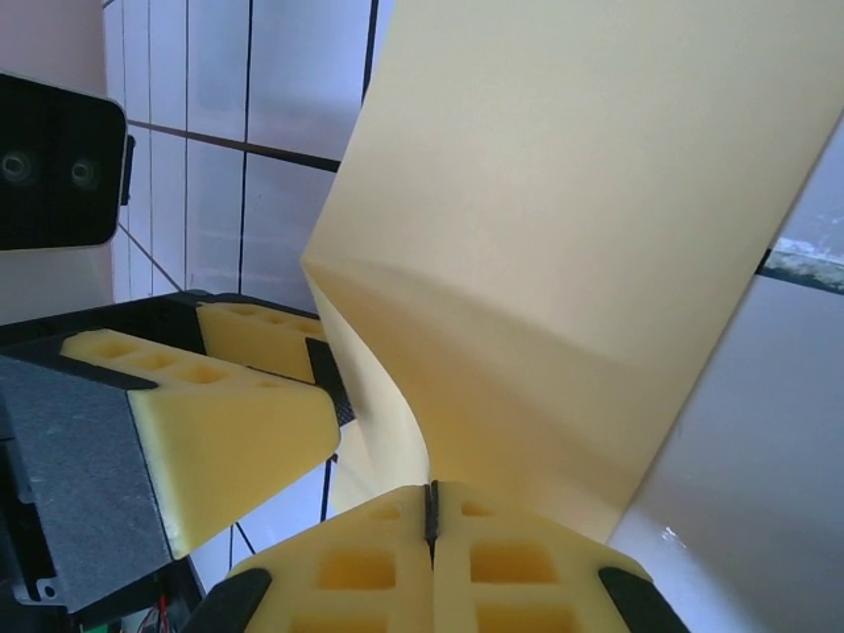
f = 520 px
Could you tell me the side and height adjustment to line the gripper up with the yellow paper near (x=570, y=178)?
right: 2.7 centimeters / up: 5.2 centimeters

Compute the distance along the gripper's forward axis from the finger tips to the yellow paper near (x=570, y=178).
approximately 3.5 centimeters

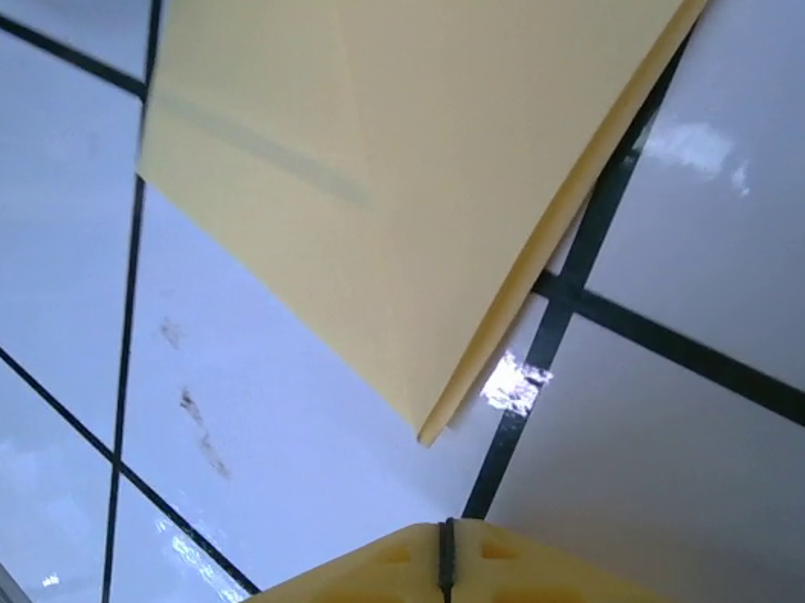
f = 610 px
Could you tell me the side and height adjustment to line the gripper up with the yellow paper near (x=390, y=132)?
left: 0.9 centimeters / up: 5.8 centimeters

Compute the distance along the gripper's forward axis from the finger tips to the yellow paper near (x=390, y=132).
approximately 3.2 centimeters

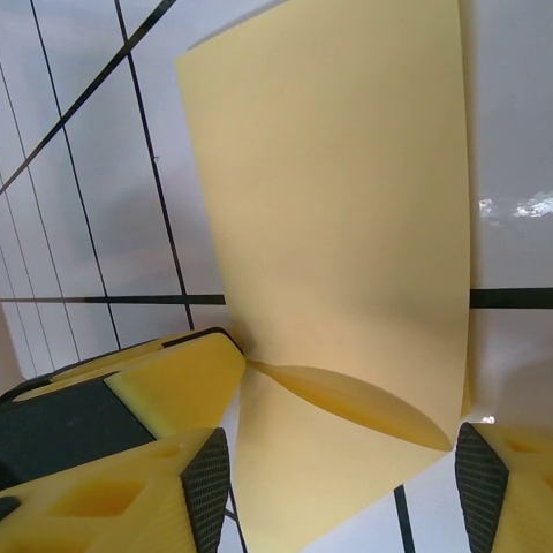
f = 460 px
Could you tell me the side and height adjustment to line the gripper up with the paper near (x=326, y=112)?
left: 0.4 centimeters / up: 6.0 centimeters

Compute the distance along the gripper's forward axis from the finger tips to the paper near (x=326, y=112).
approximately 4.8 centimeters

